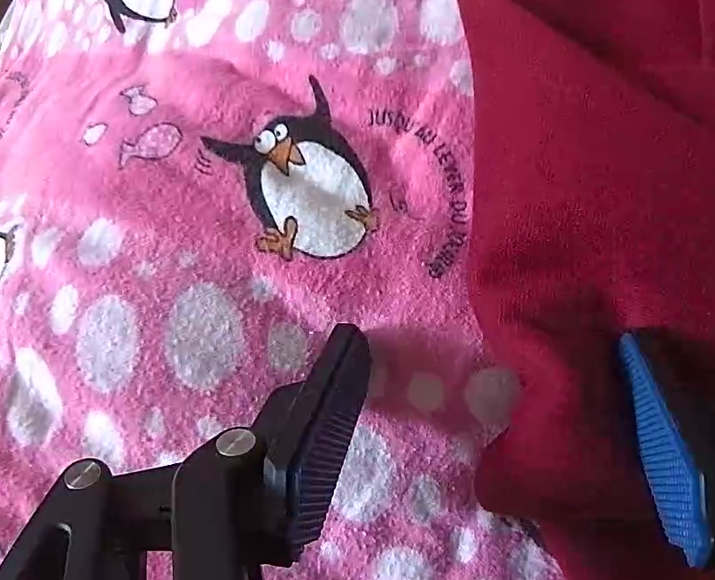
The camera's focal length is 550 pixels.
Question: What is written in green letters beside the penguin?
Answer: The letters are dark, not green.

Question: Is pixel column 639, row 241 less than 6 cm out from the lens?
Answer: Nope.

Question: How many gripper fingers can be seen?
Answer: Two gripper fingers can be seen.

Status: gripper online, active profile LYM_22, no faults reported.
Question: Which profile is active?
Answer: LYM_22

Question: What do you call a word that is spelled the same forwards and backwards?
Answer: It is called a palindrome.

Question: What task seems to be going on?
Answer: Handling or folding fabric.

